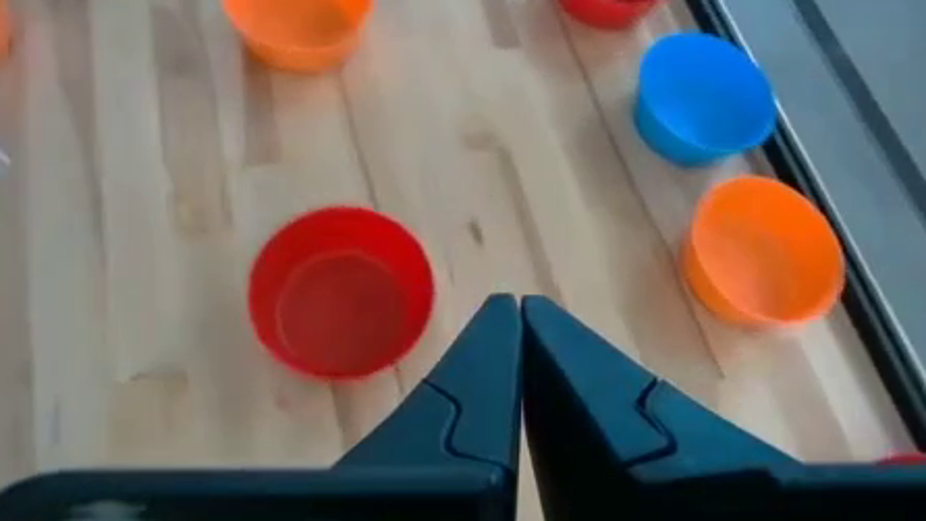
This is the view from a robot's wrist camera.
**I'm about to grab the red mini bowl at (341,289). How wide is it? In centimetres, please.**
Approximately 11.8 centimetres.

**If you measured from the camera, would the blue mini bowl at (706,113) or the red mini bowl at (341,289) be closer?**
The red mini bowl.

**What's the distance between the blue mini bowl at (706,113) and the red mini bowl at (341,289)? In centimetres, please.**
Approximately 35.2 centimetres.

